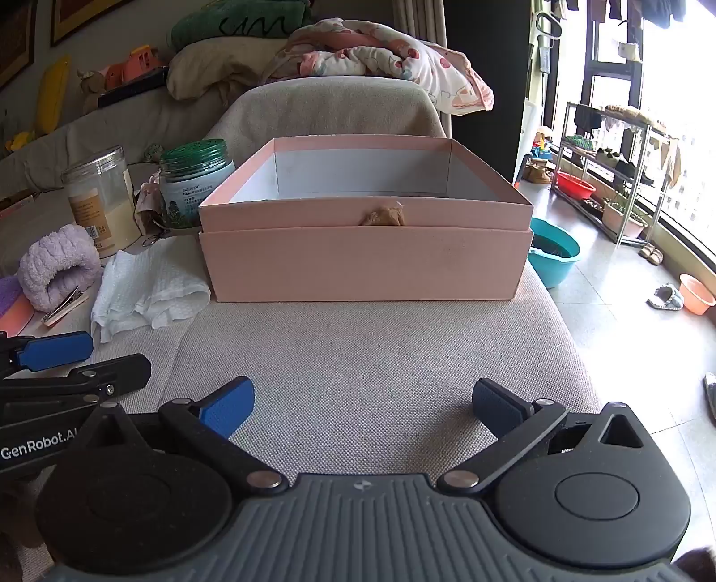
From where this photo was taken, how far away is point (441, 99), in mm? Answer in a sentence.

Point (441, 99) sits 523 mm from the camera.

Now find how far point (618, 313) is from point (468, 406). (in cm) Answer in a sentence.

Measured point to point, point (468, 406) and point (618, 313) are 134.9 cm apart.

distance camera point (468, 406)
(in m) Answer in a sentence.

The camera sees point (468, 406) at a depth of 0.149 m.

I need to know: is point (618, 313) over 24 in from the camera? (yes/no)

yes

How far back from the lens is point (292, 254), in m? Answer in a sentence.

Point (292, 254) appears at a camera distance of 0.188 m.

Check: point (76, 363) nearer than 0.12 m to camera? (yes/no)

no

